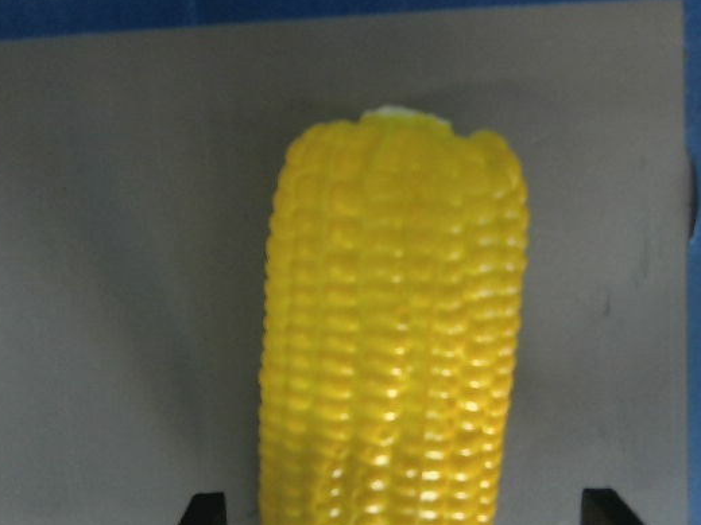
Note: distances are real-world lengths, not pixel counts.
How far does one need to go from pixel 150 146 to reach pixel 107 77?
18 millimetres

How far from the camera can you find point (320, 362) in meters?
0.11

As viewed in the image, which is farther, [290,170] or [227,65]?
[227,65]

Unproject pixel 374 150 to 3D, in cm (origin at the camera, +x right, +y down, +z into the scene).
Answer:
(0.4, -2.0, 11.1)

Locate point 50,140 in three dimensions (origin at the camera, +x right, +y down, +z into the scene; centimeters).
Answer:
(-6.9, -2.8, 14.4)

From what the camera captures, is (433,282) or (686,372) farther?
(686,372)

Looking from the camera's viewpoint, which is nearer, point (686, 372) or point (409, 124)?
point (409, 124)

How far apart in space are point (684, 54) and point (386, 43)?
0.240ft

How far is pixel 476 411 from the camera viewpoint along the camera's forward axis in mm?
114

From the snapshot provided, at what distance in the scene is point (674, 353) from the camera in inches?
6.31

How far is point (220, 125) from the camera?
0.15 meters

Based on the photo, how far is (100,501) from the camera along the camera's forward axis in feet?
0.50

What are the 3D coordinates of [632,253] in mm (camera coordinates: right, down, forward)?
(71, -2, 157)

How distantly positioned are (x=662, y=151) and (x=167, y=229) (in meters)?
0.12

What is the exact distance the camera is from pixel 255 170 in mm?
148

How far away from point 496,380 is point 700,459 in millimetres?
86

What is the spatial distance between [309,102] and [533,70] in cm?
5.4

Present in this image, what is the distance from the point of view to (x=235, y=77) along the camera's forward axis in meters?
0.15

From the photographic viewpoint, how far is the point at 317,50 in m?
0.15

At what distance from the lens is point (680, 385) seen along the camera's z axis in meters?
0.16

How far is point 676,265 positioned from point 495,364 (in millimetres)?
72
